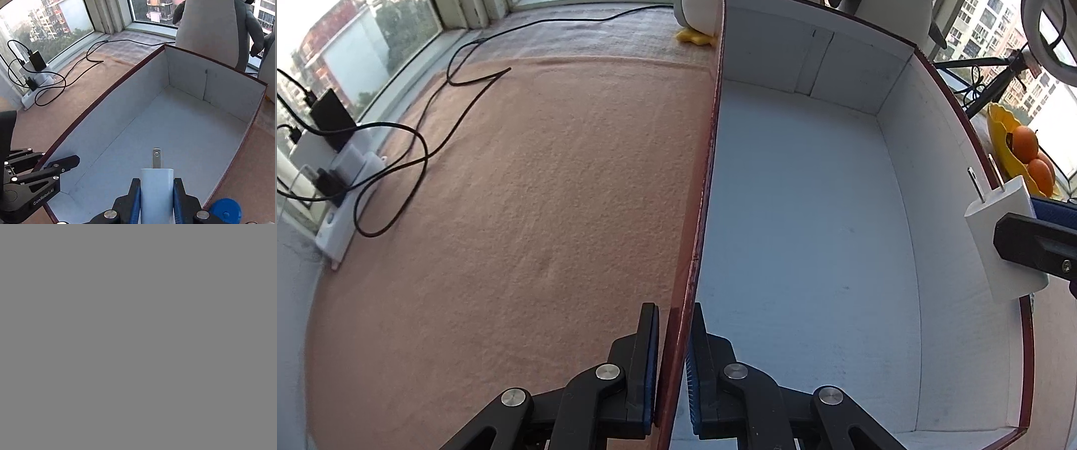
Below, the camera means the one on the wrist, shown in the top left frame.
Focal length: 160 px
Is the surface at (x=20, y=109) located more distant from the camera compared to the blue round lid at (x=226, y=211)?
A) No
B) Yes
B) Yes
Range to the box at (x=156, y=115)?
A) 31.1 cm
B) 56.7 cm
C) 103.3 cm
A) 31.1 cm
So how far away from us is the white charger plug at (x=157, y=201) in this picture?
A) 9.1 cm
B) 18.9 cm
A) 9.1 cm
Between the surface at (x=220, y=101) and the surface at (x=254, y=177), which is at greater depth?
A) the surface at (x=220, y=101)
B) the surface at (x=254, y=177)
A) the surface at (x=220, y=101)
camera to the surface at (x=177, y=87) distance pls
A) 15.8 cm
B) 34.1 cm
B) 34.1 cm
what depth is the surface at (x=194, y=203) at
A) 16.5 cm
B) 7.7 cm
B) 7.7 cm
